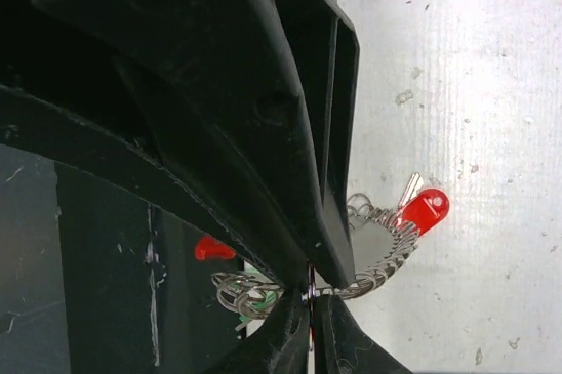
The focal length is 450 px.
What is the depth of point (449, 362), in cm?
29.5
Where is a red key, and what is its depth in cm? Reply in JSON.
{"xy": [427, 209], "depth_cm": 28.3}
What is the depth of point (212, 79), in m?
0.071
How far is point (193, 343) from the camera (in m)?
0.318
